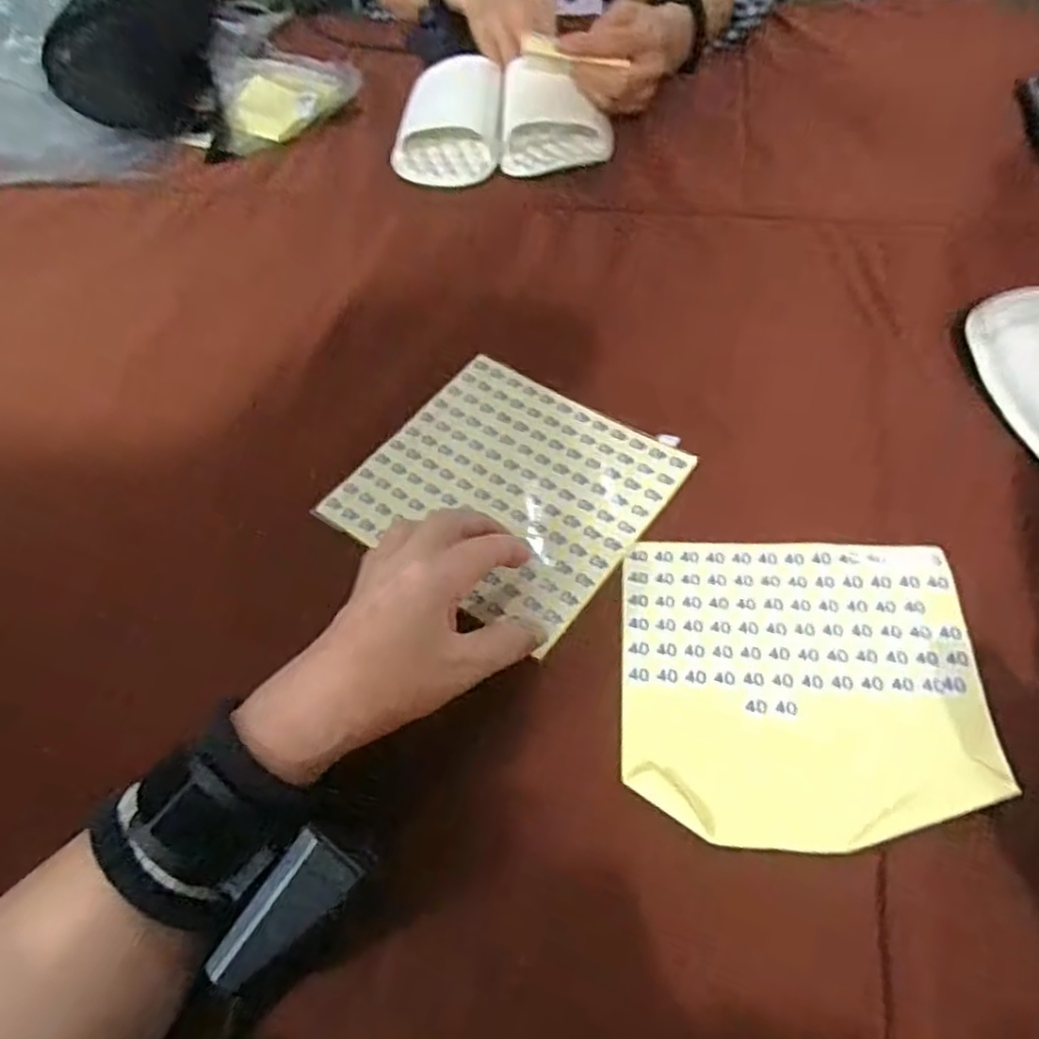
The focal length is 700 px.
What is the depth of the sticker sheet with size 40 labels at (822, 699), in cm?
33.9
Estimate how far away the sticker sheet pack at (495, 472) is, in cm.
41.8
